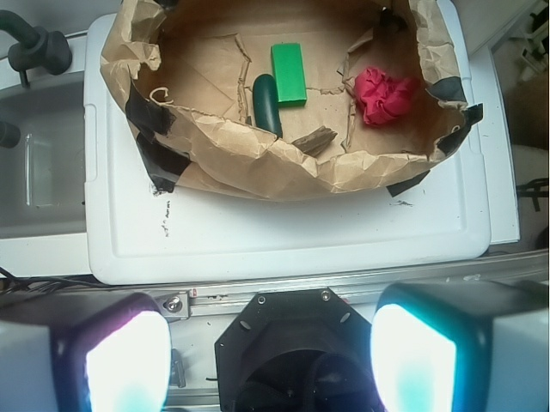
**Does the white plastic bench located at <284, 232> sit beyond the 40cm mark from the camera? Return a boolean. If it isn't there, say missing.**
false

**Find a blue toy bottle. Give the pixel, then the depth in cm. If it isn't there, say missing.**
missing

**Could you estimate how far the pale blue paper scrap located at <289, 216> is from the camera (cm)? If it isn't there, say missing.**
missing

